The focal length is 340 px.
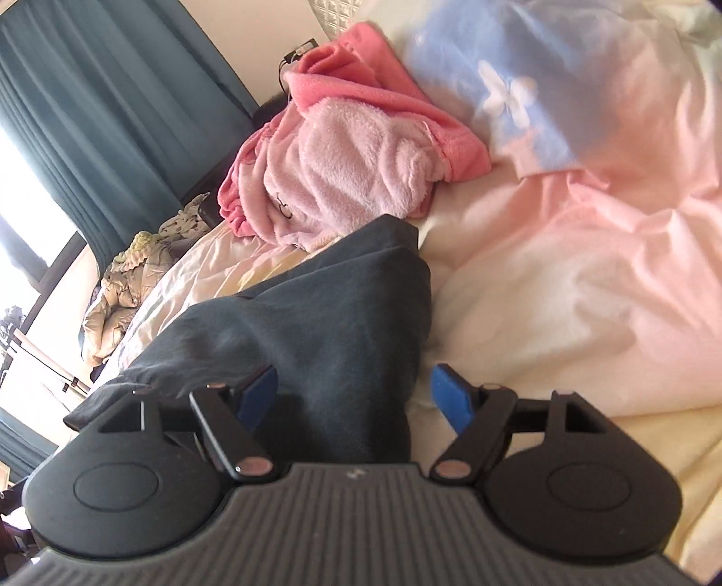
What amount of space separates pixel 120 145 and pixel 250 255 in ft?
4.52

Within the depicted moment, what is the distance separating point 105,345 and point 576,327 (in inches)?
56.59

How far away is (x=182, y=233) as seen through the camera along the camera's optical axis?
1270 millimetres

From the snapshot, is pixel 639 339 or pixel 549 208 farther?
pixel 549 208

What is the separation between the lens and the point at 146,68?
4.028 feet

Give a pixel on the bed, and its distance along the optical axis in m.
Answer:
[563, 293], 0.192 m

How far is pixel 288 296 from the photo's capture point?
0.995ft

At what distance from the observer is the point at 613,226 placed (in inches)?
7.81

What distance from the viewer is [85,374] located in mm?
1275

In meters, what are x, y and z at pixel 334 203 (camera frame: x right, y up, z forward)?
(-0.022, 0.100, 0.382)

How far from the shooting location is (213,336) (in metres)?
0.32

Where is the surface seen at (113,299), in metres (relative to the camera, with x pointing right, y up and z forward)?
(-0.958, -0.035, 1.099)

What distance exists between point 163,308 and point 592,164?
27.53 inches

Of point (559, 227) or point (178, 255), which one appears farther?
point (178, 255)

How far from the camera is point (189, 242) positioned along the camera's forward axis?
1245mm

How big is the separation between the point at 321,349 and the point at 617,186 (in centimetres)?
27.3

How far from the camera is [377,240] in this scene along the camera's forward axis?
0.29m

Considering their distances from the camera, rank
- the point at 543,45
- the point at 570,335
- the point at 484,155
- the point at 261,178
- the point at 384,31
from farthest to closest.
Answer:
the point at 261,178 > the point at 384,31 > the point at 484,155 > the point at 543,45 > the point at 570,335
